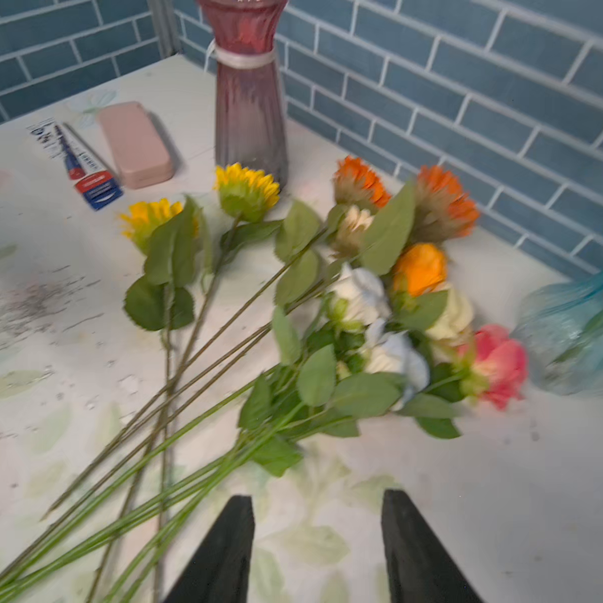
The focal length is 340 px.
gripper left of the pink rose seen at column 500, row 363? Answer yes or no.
yes

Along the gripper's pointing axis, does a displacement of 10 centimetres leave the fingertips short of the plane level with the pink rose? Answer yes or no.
yes

